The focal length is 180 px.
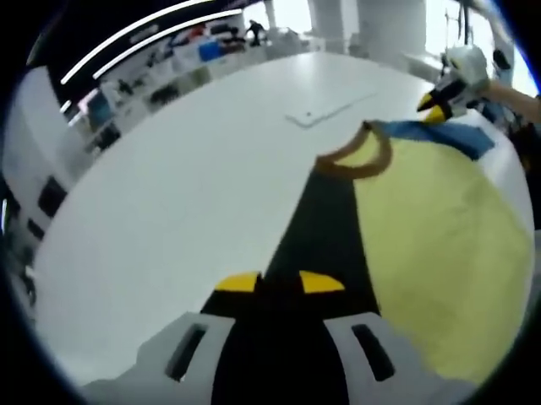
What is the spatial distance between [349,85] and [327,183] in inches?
14.42

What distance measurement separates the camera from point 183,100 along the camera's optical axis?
517 millimetres

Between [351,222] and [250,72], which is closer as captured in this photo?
[351,222]

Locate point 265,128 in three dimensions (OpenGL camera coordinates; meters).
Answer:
(-0.020, 0.116, -0.288)

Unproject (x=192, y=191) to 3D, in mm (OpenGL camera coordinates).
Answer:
(-114, 9, -224)

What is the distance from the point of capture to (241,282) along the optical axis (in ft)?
0.309

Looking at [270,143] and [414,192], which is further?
[270,143]

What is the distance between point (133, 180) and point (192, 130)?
16.3 cm

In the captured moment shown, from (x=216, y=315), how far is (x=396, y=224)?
0.567 ft

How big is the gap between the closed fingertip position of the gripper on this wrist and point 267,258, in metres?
0.034

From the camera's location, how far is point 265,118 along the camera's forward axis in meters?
0.310

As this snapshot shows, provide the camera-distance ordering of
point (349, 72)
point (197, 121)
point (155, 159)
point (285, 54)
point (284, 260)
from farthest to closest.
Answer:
point (285, 54) → point (349, 72) → point (197, 121) → point (155, 159) → point (284, 260)

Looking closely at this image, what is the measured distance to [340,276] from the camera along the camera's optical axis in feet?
0.432

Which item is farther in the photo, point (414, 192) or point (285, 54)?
point (285, 54)

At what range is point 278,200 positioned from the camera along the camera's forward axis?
195mm

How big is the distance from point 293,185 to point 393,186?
119mm

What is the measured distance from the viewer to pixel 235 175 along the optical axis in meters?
0.228

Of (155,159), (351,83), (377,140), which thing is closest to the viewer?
(377,140)

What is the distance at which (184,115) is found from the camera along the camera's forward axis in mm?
410

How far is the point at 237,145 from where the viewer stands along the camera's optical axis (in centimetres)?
26.9

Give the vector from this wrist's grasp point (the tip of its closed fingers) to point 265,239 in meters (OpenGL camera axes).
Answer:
(-0.009, 0.011, -0.045)

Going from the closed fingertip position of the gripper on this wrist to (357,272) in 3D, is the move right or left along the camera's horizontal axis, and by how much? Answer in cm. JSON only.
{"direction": "right", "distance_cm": 7.0}

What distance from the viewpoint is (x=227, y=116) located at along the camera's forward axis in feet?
1.133

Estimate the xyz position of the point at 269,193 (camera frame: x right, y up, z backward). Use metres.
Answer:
(-0.009, 0.005, -0.202)

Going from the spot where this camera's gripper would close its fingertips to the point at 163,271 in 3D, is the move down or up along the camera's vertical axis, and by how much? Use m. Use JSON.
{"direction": "down", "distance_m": 0.031}

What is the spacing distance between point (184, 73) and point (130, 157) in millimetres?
1824

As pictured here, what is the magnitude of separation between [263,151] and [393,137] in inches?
8.11
